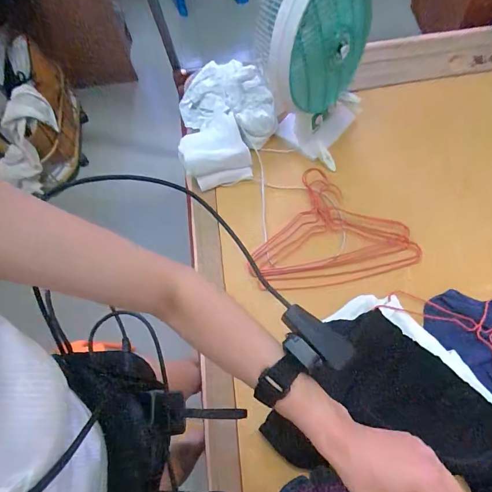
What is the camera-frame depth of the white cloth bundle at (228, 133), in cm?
100.8
